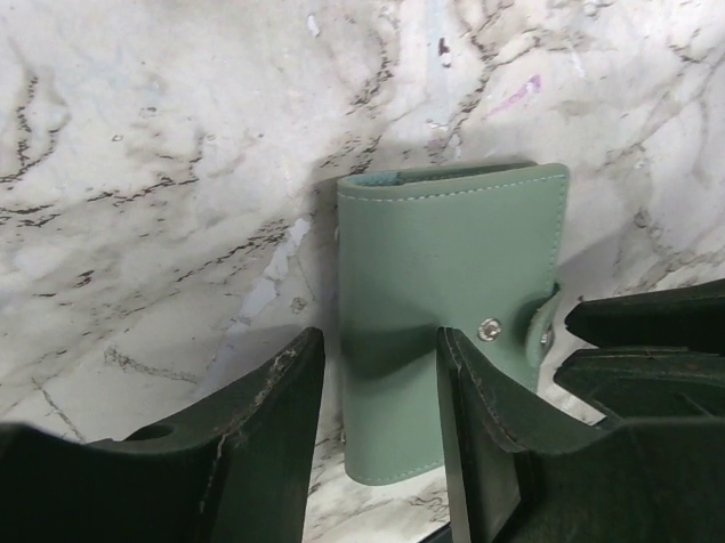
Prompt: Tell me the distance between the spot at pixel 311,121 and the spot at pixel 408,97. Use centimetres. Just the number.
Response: 3.0

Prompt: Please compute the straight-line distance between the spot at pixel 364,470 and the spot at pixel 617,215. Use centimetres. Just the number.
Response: 14.9

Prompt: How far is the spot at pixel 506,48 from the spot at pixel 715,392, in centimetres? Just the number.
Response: 11.9

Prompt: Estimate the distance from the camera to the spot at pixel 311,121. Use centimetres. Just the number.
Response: 12.9

